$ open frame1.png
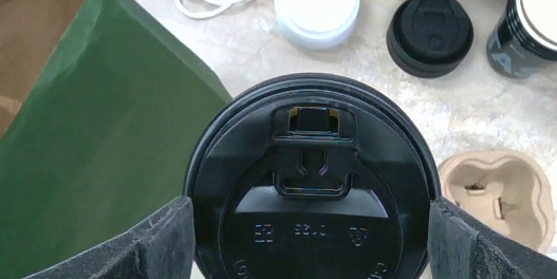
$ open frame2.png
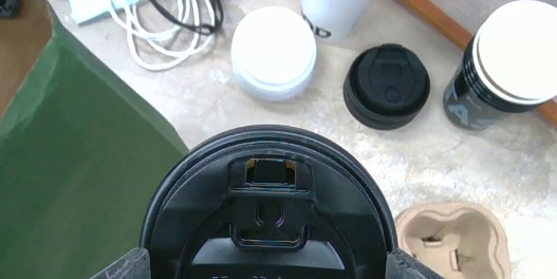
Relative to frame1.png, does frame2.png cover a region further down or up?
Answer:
up
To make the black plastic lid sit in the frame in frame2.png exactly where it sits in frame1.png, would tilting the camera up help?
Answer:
no
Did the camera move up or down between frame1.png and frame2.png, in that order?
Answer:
up
